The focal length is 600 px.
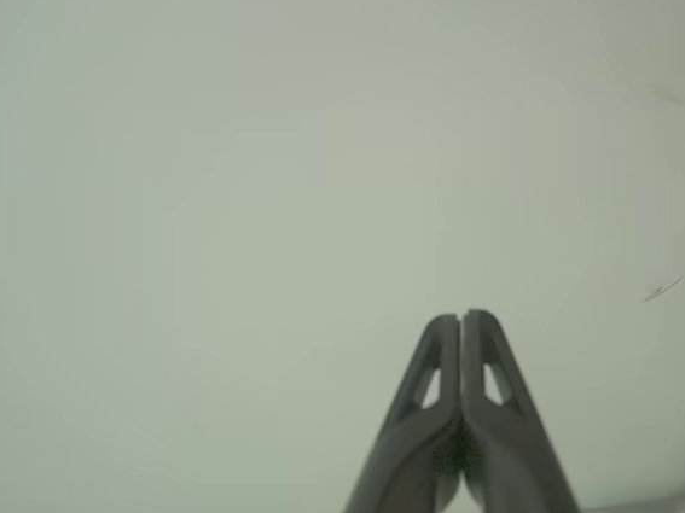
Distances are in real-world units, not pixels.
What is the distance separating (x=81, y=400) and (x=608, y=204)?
71.1 cm

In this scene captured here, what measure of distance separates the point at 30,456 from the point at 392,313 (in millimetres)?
559

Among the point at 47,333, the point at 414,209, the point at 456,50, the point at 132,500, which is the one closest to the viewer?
the point at 456,50

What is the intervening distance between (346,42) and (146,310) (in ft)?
1.28

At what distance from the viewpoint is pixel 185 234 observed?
0.69 metres

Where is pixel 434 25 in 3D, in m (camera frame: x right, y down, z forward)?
(0.088, -0.216, 0.571)

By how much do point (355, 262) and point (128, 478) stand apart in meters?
0.49

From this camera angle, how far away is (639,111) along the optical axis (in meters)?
0.60

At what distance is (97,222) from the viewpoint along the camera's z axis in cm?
69.1

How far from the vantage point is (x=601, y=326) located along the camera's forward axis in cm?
73.7

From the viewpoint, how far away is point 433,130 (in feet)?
2.04

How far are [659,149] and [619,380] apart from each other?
1.117 ft

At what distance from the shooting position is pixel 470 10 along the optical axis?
562 mm

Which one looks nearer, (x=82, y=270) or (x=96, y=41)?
(x=96, y=41)

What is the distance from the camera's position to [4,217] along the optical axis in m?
0.69

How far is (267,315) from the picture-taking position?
745 mm

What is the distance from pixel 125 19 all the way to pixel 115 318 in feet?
1.12

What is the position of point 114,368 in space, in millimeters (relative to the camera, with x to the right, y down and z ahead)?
(-286, 144, 793)

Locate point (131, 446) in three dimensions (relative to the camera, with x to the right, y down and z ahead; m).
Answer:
(-0.293, 0.267, 0.862)

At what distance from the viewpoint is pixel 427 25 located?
1.874ft

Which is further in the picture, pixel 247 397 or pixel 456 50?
pixel 247 397

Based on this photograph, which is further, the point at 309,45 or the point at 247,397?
the point at 247,397

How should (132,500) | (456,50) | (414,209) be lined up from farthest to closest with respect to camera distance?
(132,500) → (414,209) → (456,50)
